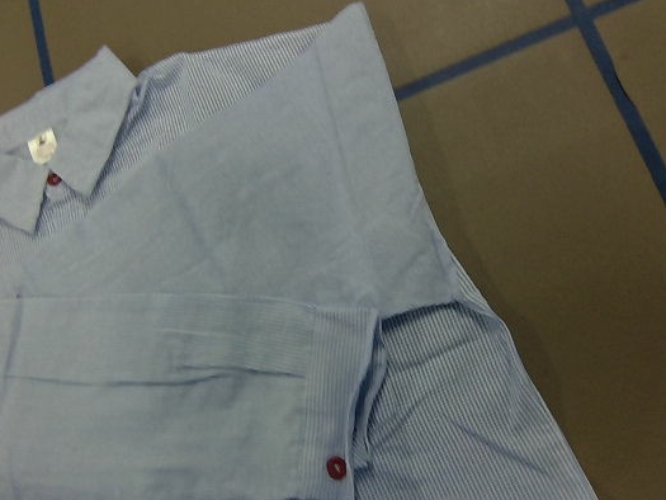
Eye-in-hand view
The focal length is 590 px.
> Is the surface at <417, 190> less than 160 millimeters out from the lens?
No.
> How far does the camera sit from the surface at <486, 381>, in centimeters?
Approximately 35.6 centimeters.
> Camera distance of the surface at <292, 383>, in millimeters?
Approximately 377 millimeters.
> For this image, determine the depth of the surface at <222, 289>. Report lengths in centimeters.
Approximately 40.1 centimeters.
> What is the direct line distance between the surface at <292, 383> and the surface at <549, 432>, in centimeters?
Approximately 15.8 centimeters.
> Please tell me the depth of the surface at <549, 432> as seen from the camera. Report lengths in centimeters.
Approximately 33.8 centimeters.
